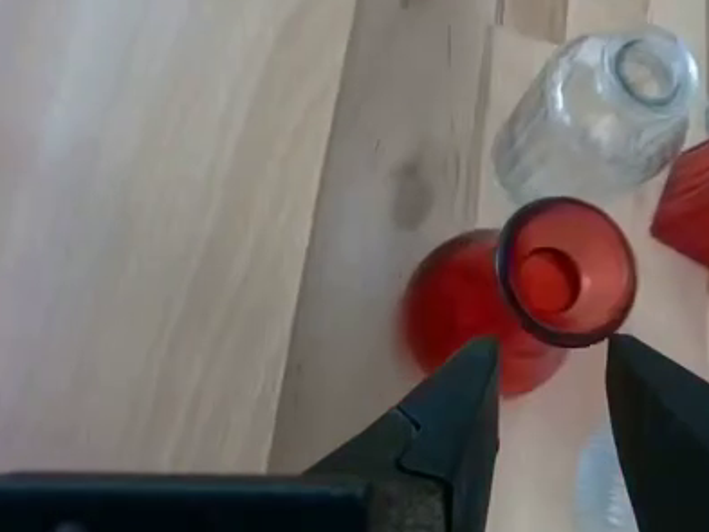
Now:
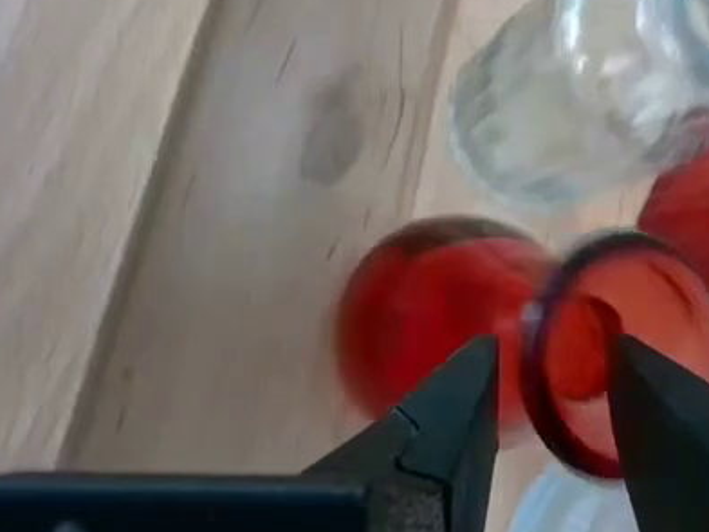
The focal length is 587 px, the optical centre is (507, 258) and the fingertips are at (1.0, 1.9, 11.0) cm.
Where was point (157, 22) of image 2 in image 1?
[305, 142]
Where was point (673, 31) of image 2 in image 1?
[620, 91]
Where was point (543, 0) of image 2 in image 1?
[540, 82]
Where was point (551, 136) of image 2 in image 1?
[557, 171]
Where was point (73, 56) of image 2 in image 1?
[261, 174]
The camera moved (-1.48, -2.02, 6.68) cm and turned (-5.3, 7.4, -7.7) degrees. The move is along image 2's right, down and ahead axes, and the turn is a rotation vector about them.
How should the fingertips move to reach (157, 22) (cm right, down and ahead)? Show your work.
In image 1: (305, 142)
Lens distortion: small
Without the rotation = (305, 142) rotated by (5.3, -7.4, 7.7) degrees = (232, 43)
Parallax in x = 232 - 157 = 75 px
Pixels from centre = 232 - 507 = -275 px
Depth = (focal length * move right - pixels from centre * move ahead) / parallax = (587 * (-1.48) - (-275) * 6.68) / 75 = (-868.76 - (-1837)) / 75 = 968.24 / 75 = 12.9 cm
Right of the camera ≈ -7.8 cm
Down from the camera ≈ -5.3 cm
From the fingertips = (right, down, depth) - fingertips = (-7.8, -5.3, 12.9) - (1.0, 1.9, 11.0) = (-8.8, -7.2, 1.9) cm
If I closed now, would that point be between the fingertips? no
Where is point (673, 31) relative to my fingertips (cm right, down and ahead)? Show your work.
In image 1: (620, 91)
Lens distortion: small
Without the rotation = (620, 91) rotated by (5.3, -7.4, 7.7) degrees = (570, 46)
Parallax in x = 570 - 673 = -103 px
Pixels from centre = 570 - 507 = 63 px
Depth = (focal length * move right - pixels from centre * move ahead) / parallax = (587 * (-1.48) - 63 * 6.68) / (-103) = (-868.76 - 420.84) / (-103) = -1289.6 / (-103) = 12.5 cm
Right of the camera = (x - centre x) * depth / focal length = (673 - 507) * 12.5 / 587 = 3.5 cm
Down from the camera = (y - centre y) * depth / focal length = (31 - 258) * 12.5 / 587 = -4.8 cm
From the fingertips = (right, down, depth) - fingertips = (3.5, -4.8, 12.5) - (1.0, 1.9, 11.0) = (2.5, -6.7, 1.5) cm
If I closed now, would that point be between the fingertips? no
